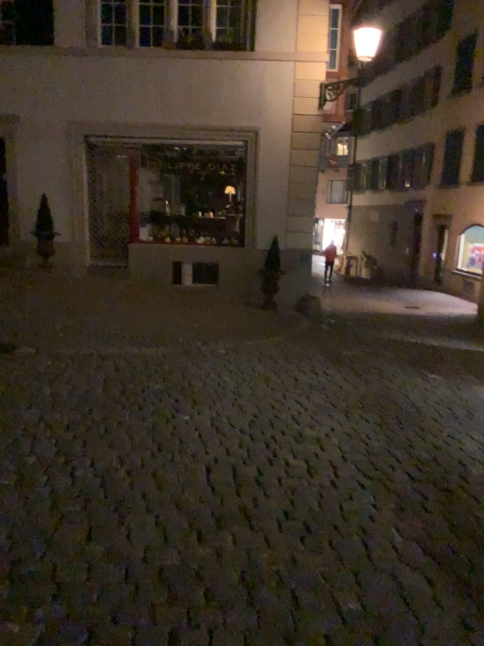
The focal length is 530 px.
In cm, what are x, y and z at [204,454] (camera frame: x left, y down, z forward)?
(23, 87, 338)

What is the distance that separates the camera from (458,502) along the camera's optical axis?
120 inches

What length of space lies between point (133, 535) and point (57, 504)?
45 centimetres

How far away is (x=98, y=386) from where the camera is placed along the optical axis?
451 centimetres

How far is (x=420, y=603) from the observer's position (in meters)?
2.12

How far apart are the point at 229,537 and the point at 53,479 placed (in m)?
1.03

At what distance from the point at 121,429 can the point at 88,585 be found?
1645mm

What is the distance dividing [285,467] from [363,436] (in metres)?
0.89

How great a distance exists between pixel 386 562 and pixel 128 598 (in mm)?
1141

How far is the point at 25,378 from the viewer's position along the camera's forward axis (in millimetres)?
4508

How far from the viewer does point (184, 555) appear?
2281mm

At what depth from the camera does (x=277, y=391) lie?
4.87m

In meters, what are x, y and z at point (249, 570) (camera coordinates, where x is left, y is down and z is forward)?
(-0.04, 1.06, 2.22)

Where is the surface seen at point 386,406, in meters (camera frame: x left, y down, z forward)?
(-1.27, 0.79, 4.69)

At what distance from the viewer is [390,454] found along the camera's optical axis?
3648 mm

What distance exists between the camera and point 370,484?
3158 millimetres

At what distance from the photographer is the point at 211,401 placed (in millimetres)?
4434
